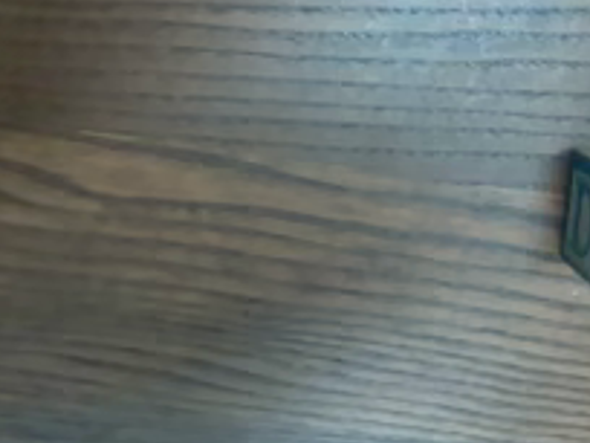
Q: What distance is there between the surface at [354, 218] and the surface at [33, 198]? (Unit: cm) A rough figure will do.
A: 8 centimeters
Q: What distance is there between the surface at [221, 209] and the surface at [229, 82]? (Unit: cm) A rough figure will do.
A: 3 centimeters
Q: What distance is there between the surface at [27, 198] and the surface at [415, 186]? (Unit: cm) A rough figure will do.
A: 9 centimeters
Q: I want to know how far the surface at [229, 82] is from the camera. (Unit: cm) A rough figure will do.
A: 23 centimeters
